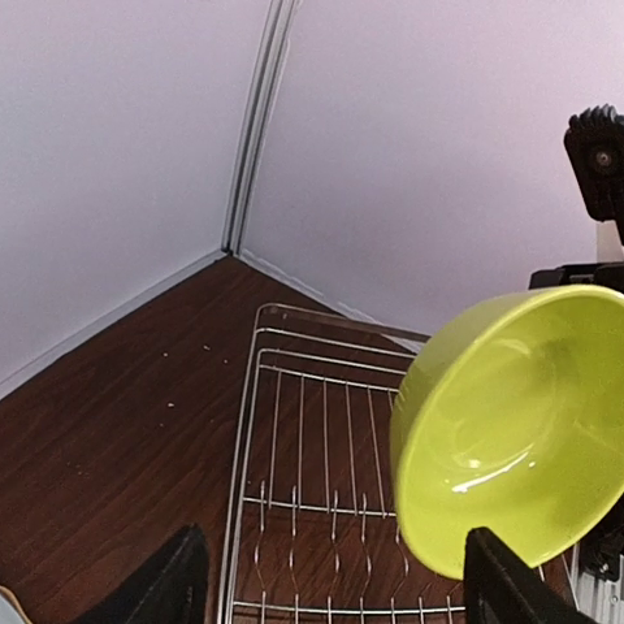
The yellow-green bowl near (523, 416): nearer than 0.07 meters to the end effector's fingertips? Reply YES or NO.
Answer: NO
